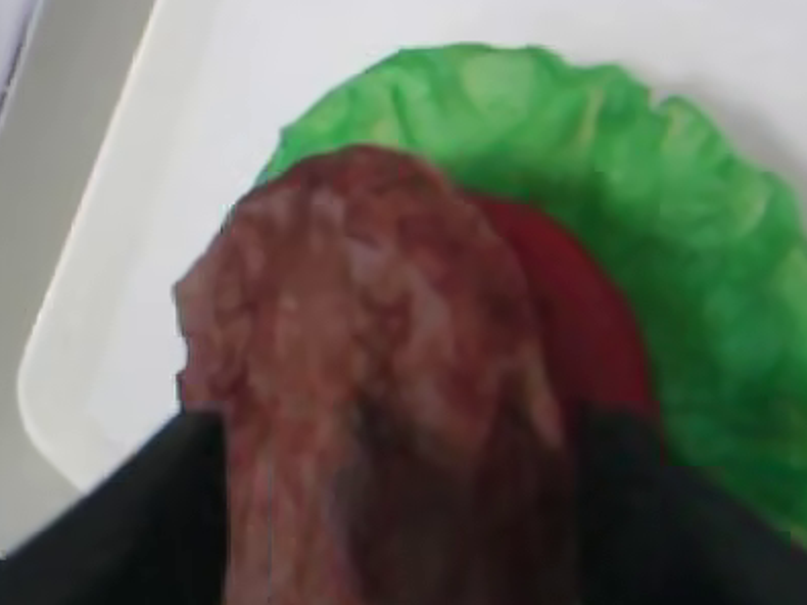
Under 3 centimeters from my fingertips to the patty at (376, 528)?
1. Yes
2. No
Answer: 1
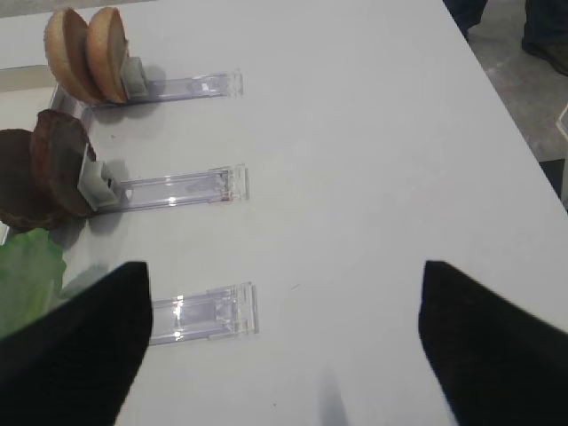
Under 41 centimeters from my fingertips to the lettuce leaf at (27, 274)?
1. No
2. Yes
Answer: 2
